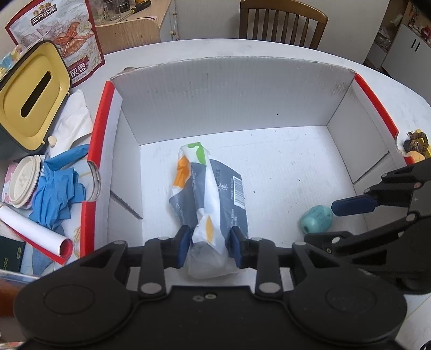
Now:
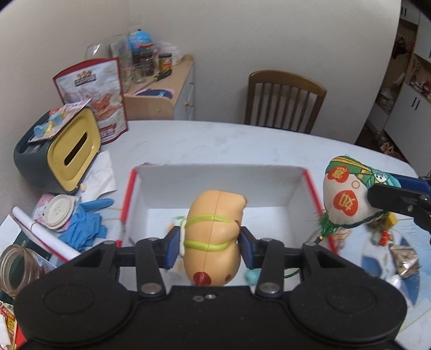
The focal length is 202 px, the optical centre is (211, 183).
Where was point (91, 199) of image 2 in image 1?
[61, 152]
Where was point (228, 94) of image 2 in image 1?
[217, 24]
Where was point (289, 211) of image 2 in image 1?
[334, 131]
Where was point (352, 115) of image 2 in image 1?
[353, 46]
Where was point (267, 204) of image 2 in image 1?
[306, 122]
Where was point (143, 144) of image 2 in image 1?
hidden
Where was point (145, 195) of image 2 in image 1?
[133, 123]
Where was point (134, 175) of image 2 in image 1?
[109, 91]
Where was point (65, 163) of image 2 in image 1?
[23, 115]
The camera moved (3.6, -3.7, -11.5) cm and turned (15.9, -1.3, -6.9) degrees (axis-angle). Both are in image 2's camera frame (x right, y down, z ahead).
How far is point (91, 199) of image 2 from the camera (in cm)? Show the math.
Same point in image 1: (61, 152)
Lens distortion: too large to triangulate
Depth ~ 36.7 cm
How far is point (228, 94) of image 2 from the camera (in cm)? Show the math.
Same point in image 1: (217, 24)
Lens distortion: too large to triangulate
Depth ~ 110.5 cm
